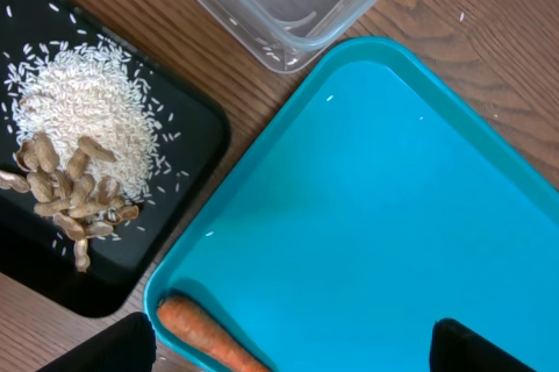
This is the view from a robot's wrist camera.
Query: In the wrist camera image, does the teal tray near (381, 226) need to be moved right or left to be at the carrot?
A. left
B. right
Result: A
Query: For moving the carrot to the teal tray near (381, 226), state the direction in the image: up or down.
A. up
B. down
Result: A
